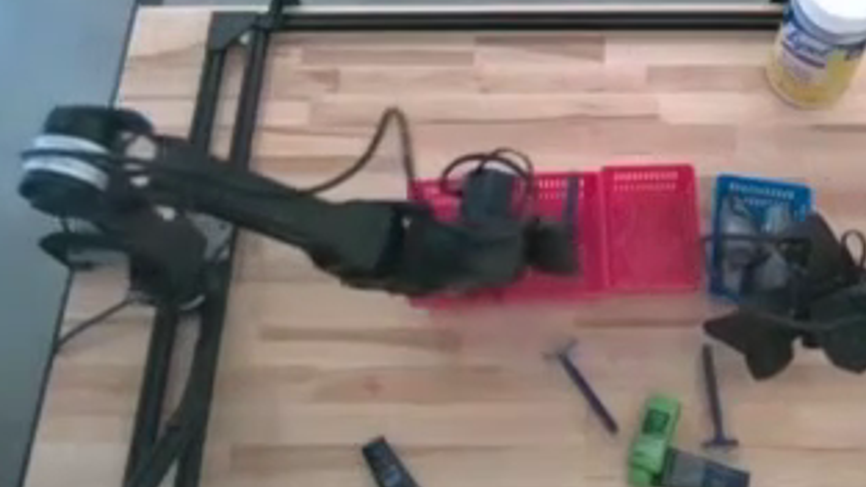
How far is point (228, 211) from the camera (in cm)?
70.6
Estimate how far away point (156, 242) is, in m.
0.854
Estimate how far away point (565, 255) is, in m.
0.842
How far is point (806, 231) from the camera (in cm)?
77.5
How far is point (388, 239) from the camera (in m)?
0.797
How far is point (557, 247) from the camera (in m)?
0.842
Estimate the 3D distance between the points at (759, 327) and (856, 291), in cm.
9.7
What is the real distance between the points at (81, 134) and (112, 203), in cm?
6.3
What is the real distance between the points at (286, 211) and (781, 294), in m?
0.475
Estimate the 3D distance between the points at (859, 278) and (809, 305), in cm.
4.9
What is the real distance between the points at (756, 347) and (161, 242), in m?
0.577
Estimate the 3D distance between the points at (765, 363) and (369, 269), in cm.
34.9
